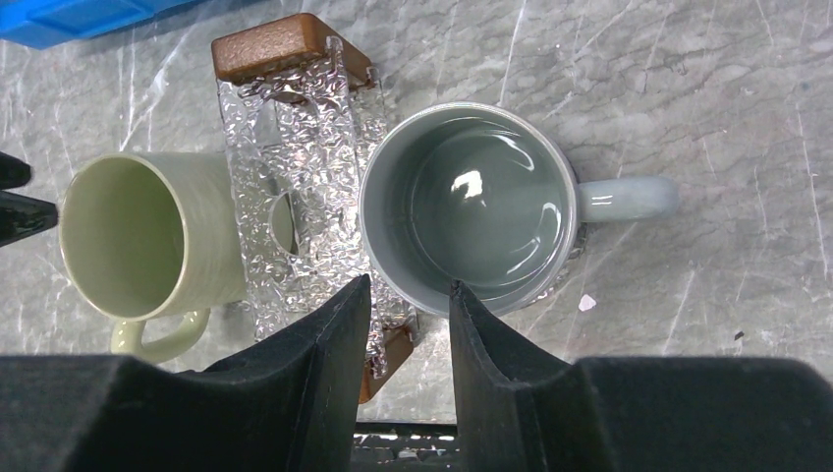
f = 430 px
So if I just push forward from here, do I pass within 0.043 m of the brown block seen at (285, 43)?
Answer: Nope.
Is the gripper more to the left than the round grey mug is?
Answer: Yep.
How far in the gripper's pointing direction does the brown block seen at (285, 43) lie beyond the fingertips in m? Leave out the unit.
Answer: 0.118
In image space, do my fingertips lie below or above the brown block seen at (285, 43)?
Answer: Below.
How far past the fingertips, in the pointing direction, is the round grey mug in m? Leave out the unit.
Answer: 0.099
